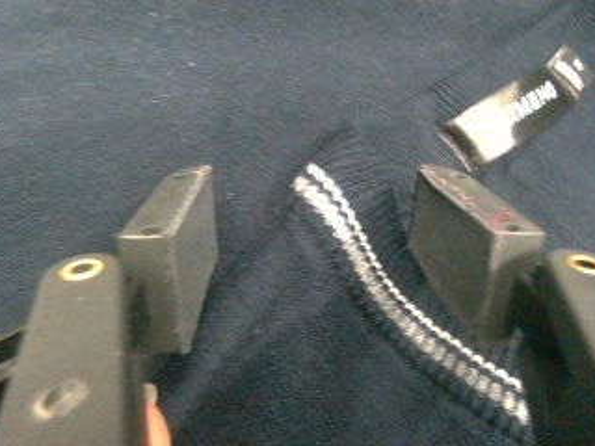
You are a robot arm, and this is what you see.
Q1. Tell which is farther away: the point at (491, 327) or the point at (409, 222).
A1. The point at (409, 222)

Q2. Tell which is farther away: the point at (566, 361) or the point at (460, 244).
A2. The point at (460, 244)

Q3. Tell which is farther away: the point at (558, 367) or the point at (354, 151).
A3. The point at (354, 151)

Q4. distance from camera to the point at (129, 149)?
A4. Roughly 3.8 inches

